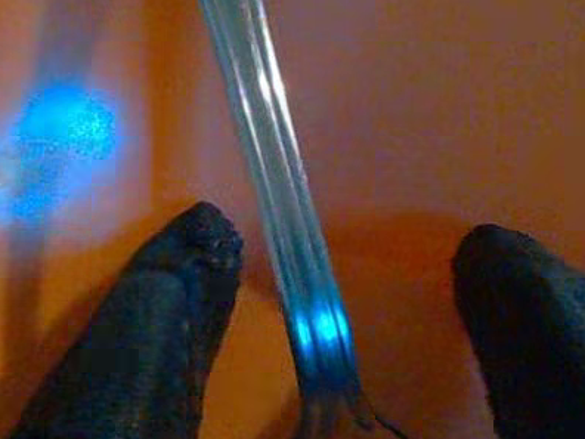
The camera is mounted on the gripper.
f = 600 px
Question: Compared with the spot at pixel [309, 317], is the spot at pixel [569, 300] closer to the camera? Return a boolean.
Answer: True

Question: From where the camera stands, is the spot at pixel [480, 297] or the spot at pixel [556, 315] closer?
Answer: The spot at pixel [556, 315].

Question: How far off is the spot at pixel [467, 368] from whoever took this picture?
Answer: 10.4 cm.

